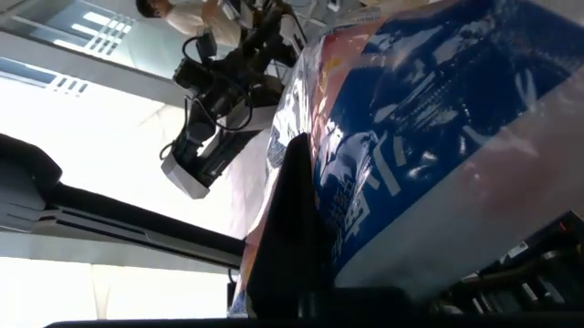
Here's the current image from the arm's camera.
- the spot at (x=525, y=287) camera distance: 0.82 meters.
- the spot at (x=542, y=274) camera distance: 0.82 meters.
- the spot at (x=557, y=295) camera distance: 0.77 meters.
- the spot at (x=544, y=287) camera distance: 0.80 meters.
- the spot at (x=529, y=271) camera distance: 0.84 meters.
